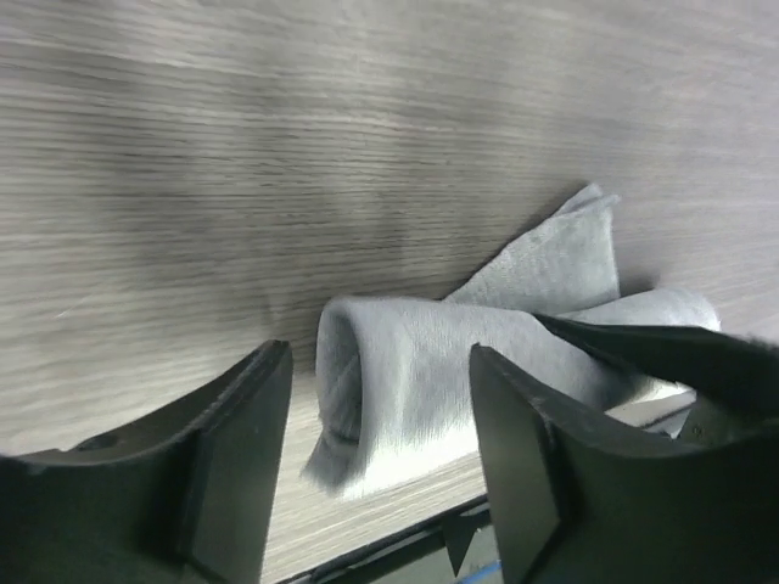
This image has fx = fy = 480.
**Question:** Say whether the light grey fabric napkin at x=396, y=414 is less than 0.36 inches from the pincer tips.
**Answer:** no

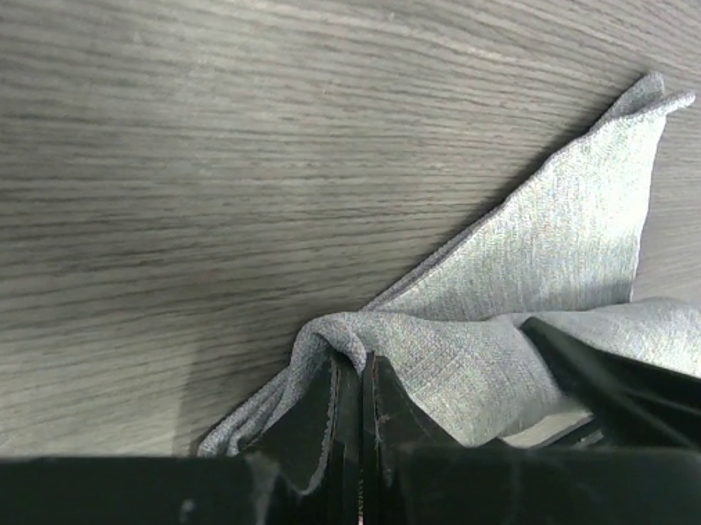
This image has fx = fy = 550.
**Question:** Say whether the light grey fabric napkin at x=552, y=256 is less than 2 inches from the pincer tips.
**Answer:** no

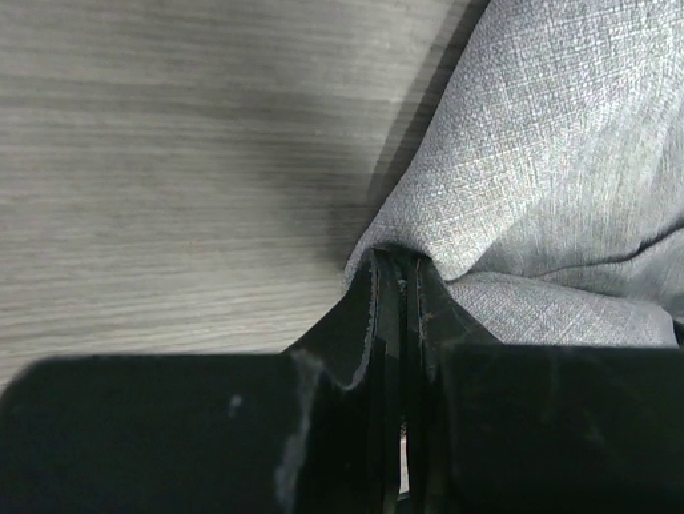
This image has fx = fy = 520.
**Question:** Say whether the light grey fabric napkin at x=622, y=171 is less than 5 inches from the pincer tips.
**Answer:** yes

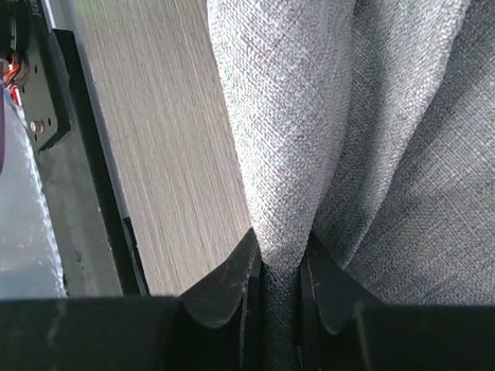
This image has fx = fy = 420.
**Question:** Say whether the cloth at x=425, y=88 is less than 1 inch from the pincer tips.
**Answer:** no

